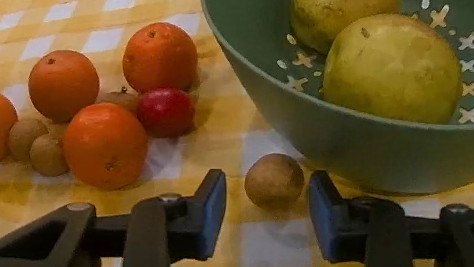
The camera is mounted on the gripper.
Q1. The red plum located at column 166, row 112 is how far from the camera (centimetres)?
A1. 21.8

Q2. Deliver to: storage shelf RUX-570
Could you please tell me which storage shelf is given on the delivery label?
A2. The label gives storage shelf RUX-570.

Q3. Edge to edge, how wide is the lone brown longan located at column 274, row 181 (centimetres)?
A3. 2.7

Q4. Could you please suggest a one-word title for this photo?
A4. Fruit

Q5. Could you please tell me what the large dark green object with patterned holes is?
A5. A colander

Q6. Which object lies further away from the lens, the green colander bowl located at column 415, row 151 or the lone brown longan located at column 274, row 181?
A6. lone brown longan

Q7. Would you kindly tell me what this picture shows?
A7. A dark two-fingered gripper is poised around a small round brown fruit on a yellow and white checked cloth, with oranges, a red fruit and more brown fruits to the left and a green colander holding yellow-green fruits to the right.

